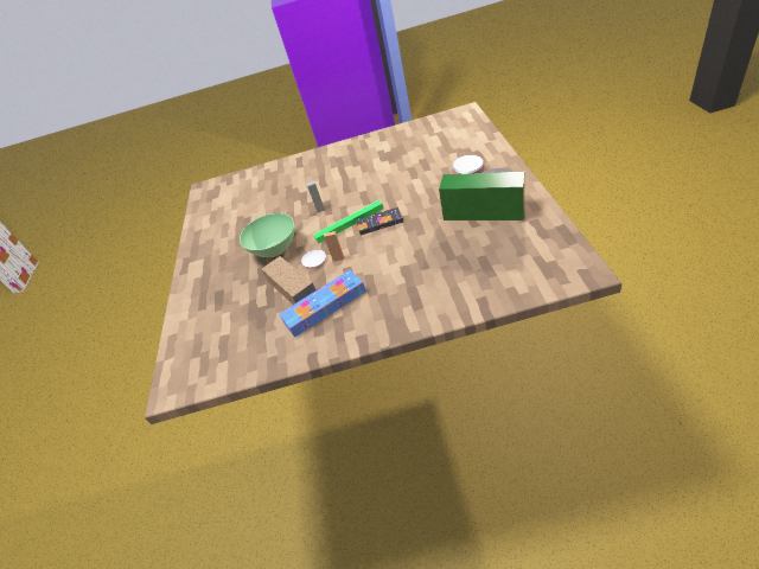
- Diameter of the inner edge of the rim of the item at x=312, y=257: 5.9 cm
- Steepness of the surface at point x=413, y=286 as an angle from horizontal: 0 degrees
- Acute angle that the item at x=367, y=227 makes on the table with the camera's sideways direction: 13 degrees
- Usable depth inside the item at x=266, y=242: 6.1 cm
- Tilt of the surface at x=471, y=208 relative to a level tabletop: 90 degrees
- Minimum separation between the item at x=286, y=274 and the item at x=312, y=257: 3.3 cm
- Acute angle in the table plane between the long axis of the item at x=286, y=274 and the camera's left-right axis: 50 degrees
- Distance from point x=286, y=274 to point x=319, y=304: 12.9 cm
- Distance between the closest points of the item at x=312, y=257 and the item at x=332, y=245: 1.8 cm
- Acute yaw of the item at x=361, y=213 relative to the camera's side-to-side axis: 30 degrees
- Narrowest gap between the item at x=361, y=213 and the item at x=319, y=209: 10.0 cm
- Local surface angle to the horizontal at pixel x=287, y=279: 0 degrees
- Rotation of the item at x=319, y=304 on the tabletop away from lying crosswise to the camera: 34 degrees
